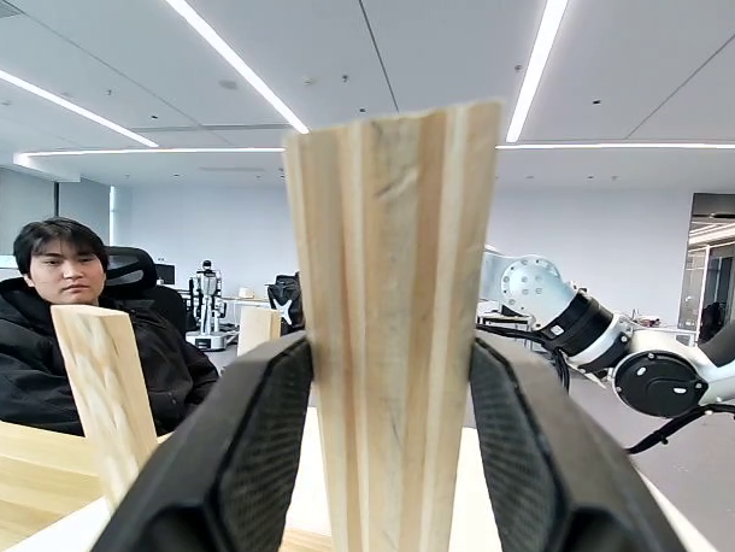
Query: closer one? the spot at column 556, row 288 / the spot at column 256, row 426
Return JSON.
Result: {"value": "spot at column 256, row 426"}
Query: Is the distance from the camera to the spot at column 372, row 263 greater than the distance to the spot at column 253, row 439? Return JSON.
Result: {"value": true}
Query: At what distance from the camera does the spot at column 366, row 348 appear? (Unit: millimeters) Return JSON.
Result: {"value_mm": 89}
Query: What's the camera's distance to the spot at column 457, row 123? (Unit: millimeters) Return JSON.
Result: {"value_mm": 73}
Query: From the camera, how far is the spot at column 34, row 334? (Unit: millimeters) Return JSON.
Result: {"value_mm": 886}
